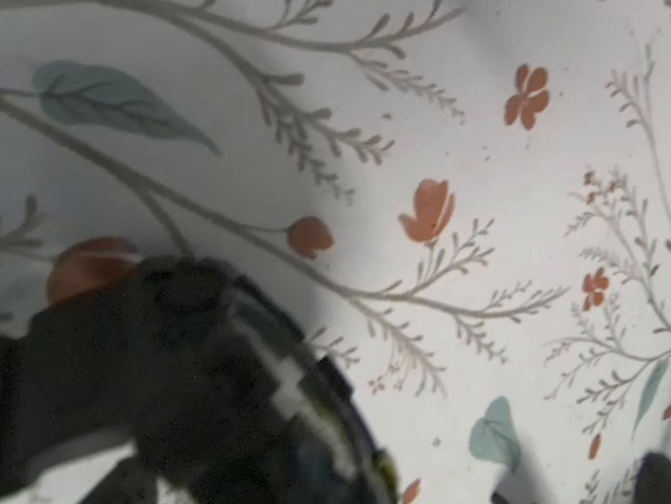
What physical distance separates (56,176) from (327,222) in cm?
5.3

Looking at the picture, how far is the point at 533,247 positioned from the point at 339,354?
0.065 m

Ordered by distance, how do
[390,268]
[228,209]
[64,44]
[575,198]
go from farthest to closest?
[575,198], [390,268], [228,209], [64,44]

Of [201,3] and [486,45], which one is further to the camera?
[486,45]

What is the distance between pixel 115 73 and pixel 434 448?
127mm

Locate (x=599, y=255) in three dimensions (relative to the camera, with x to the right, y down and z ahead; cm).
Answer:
(8.6, 0.1, 18.7)

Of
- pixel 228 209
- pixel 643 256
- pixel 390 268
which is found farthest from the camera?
pixel 643 256

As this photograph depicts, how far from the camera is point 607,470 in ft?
0.769

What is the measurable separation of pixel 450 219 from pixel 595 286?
0.239 feet

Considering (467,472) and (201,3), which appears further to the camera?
(467,472)

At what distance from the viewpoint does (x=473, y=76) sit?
0.136m

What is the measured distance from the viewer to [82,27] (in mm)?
94

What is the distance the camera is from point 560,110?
0.155 m

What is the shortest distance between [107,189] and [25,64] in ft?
0.075

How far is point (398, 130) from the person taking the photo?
0.131m

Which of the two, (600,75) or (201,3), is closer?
(201,3)

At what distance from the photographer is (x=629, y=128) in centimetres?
17.3

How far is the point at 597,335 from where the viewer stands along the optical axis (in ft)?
0.660

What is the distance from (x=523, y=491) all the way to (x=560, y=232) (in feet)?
0.281

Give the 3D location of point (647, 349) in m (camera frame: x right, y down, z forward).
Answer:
(0.119, 0.034, 0.223)

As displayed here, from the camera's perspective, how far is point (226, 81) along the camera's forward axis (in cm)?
10.8

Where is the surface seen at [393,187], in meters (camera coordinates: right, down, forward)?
(0.014, -0.015, 0.136)

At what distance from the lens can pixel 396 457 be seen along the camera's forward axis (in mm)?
167
